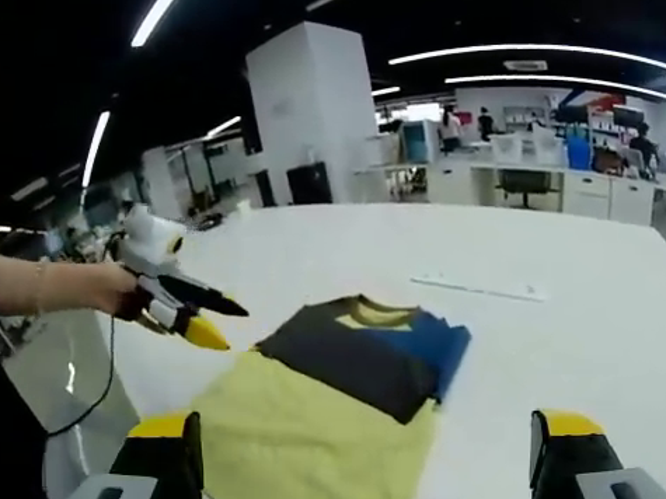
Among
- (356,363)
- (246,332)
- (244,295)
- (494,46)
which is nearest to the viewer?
(356,363)

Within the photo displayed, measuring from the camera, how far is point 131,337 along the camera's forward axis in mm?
659

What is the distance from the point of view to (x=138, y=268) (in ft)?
0.978

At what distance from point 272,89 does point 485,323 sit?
3458 millimetres

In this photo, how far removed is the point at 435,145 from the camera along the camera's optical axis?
2339mm

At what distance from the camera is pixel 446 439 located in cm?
26.3

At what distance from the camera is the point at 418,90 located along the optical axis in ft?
19.734

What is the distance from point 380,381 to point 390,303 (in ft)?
0.687

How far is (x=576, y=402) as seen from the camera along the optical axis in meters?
0.234

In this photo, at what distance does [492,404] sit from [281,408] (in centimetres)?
28.0

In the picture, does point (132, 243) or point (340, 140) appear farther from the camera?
point (340, 140)

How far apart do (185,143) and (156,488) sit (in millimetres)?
6861

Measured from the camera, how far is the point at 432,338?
42.2 centimetres

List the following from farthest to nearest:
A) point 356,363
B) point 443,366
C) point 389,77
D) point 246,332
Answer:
point 389,77 → point 246,332 → point 356,363 → point 443,366

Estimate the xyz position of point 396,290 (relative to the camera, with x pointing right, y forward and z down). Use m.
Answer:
(0.129, 0.597, 0.084)

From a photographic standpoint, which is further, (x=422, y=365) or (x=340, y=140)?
(x=340, y=140)

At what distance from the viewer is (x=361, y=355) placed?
0.430m

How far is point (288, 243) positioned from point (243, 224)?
593mm

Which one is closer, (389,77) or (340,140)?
(340,140)

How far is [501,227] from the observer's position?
806 millimetres

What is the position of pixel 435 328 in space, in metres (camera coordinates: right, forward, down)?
(0.163, 0.444, 0.126)

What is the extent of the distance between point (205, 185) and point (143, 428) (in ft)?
22.132

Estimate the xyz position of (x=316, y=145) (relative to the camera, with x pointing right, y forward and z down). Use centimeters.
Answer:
(-19.5, 303.1, -111.3)
